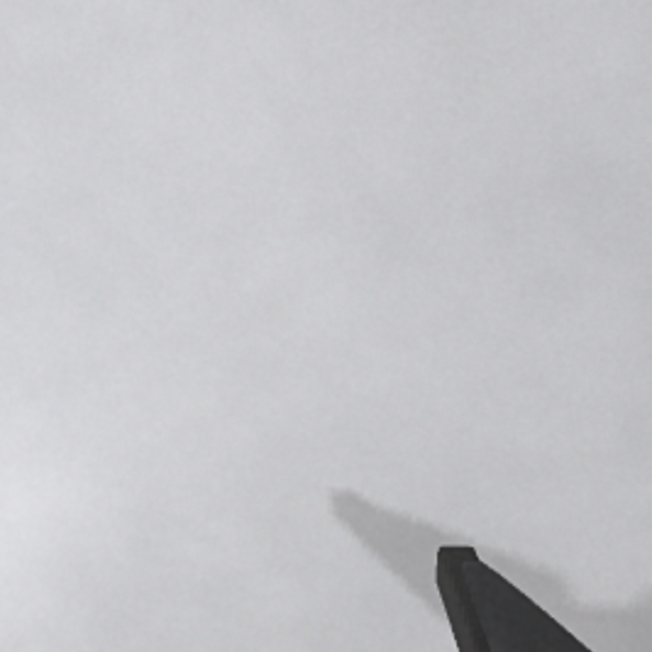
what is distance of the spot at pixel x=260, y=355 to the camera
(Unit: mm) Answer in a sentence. It's 275mm away.
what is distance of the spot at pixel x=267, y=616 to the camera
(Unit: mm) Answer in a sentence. It's 323mm away.
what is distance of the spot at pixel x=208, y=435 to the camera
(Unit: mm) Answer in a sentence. It's 291mm away.
